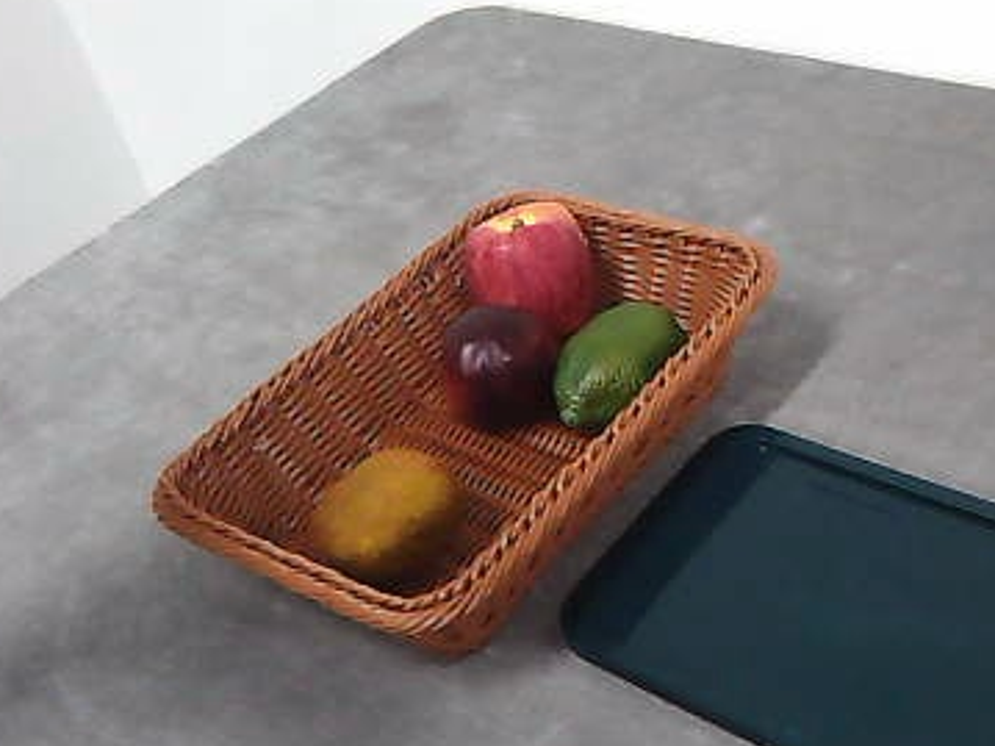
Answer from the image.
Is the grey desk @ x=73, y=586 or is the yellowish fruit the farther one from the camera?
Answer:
grey desk
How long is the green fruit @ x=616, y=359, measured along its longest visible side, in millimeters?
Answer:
73
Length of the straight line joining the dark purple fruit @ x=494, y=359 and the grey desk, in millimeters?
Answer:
244
